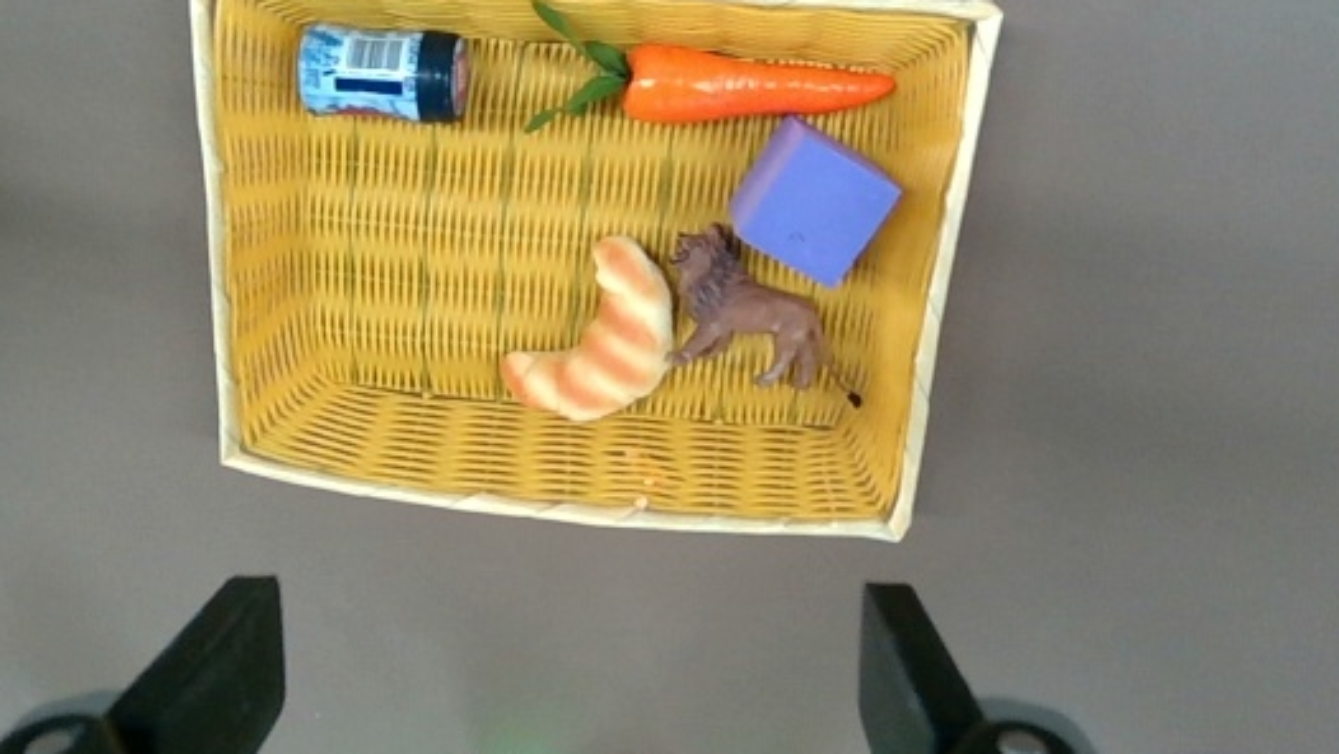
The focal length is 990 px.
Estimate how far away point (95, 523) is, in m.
0.641
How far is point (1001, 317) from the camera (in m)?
0.569
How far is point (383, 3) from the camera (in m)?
0.491
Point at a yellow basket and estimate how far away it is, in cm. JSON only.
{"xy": [390, 253], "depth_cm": 57.4}
